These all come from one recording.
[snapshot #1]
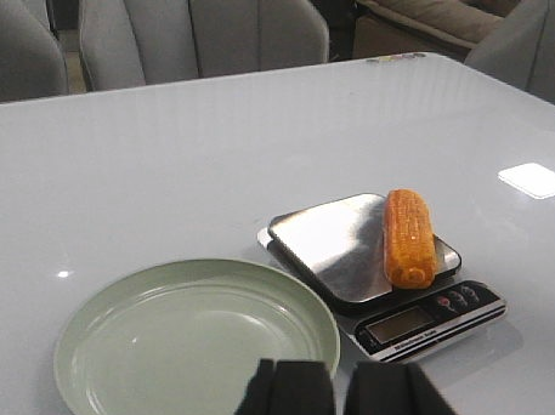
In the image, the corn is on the right.
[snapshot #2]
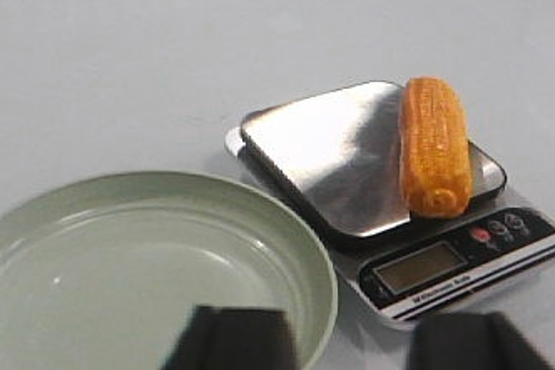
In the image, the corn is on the right.
